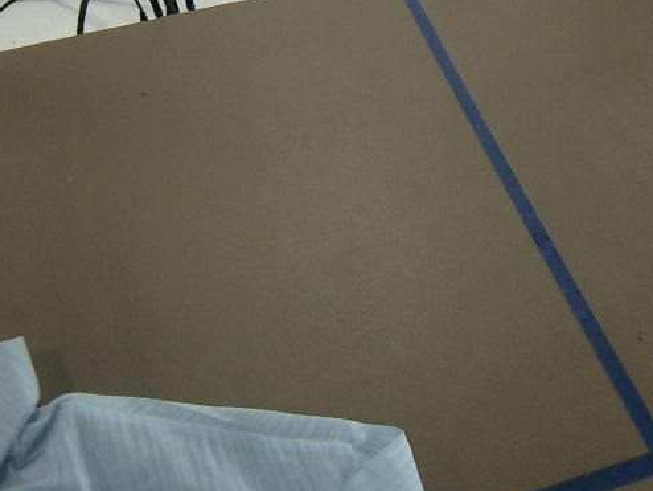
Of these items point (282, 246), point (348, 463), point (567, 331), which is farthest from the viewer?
point (282, 246)

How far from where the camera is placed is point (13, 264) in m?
0.36

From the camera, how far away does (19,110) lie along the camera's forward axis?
42.8 centimetres

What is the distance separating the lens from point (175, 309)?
1.130ft

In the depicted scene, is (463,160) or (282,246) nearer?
(282,246)

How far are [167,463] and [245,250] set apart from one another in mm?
123

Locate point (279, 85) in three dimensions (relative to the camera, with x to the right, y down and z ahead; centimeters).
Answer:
(-3.3, -11.4, 43.2)

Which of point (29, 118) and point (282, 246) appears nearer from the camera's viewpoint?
point (282, 246)

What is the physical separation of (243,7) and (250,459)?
1.126 ft

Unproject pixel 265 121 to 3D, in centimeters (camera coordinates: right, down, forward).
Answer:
(-4.2, -8.5, 41.5)

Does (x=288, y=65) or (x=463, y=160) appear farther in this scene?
(x=288, y=65)

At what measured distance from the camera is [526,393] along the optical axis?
0.31 meters

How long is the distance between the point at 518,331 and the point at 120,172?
26.3 cm

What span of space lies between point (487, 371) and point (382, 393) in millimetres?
56

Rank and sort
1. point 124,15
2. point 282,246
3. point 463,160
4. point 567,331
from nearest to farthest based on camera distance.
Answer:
point 567,331, point 282,246, point 463,160, point 124,15

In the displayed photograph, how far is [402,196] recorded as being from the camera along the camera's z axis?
14.90 inches

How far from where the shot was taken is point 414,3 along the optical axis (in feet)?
1.55

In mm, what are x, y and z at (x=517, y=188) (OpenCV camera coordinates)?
(119, -35, 379)

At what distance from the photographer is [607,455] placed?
295 millimetres

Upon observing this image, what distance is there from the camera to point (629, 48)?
43.9cm

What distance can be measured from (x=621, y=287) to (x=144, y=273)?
0.890ft

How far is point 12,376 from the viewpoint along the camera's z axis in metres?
0.33

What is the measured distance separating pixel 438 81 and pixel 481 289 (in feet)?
0.54
